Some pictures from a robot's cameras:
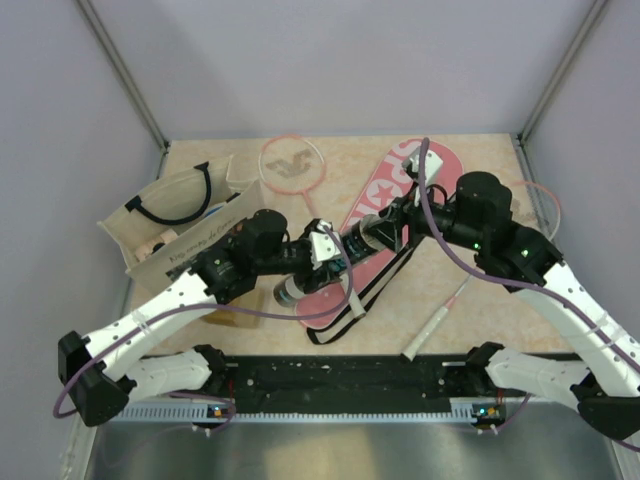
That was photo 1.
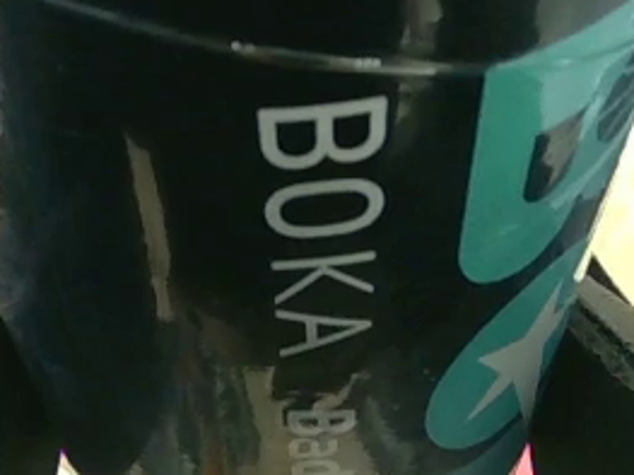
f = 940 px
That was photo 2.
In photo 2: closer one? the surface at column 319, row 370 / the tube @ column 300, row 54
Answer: the tube @ column 300, row 54
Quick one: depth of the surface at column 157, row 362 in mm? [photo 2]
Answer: approximately 88 millimeters
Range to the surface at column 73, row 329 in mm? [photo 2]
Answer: approximately 91 millimeters
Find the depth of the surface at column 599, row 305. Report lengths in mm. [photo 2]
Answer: approximately 118 millimeters
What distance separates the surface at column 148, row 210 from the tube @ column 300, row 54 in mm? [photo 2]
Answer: approximately 20 millimeters
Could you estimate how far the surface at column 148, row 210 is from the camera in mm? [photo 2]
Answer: approximately 74 millimeters
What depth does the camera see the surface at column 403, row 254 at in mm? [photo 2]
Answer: approximately 78 millimeters
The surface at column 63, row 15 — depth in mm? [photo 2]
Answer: approximately 61 millimeters
